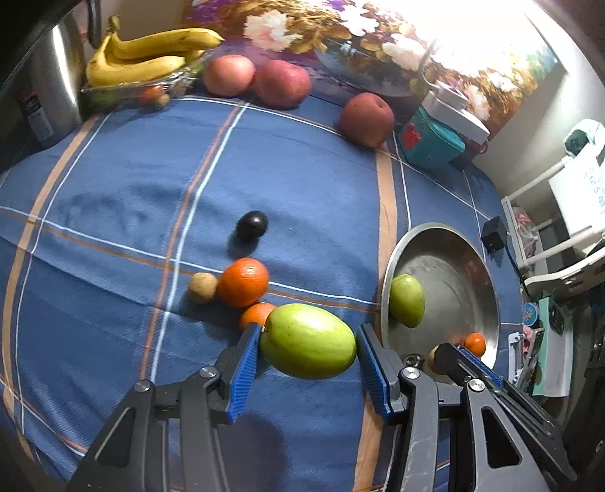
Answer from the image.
Query: Can the hand, opened 2 cm, get around the green fruit at pixel [308, 341]?
Result: no
Query: I'd like to know the distance between the table at pixel [114, 189] and the green fruit at pixel [308, 341]. [cm] Leave out the unit.
Result: 23.3
Query: distance camera the table at pixel [114, 189]
[cm] Leave out the unit.
Result: 16.5
Query: what is distance of the green fruit at pixel [308, 341] to the camera
[cm] Leave out the unit.
Result: 9.5
